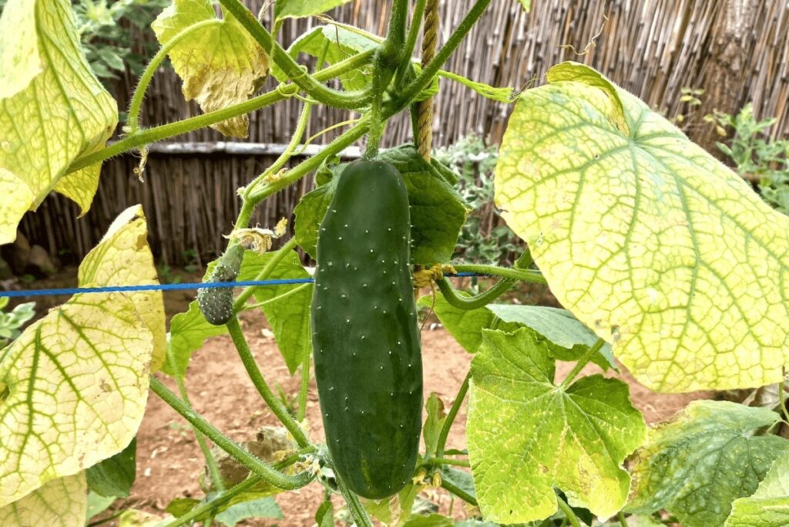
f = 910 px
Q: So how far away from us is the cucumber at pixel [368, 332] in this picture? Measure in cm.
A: Approx. 50cm.
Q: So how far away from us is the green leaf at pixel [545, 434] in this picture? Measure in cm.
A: Approx. 59cm.
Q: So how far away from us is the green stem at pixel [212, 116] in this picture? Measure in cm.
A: Approx. 53cm.
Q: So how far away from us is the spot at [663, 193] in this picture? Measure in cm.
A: Approx. 48cm.
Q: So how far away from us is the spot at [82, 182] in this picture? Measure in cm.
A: Approx. 64cm.
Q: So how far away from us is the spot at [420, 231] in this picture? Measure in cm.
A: Approx. 61cm.
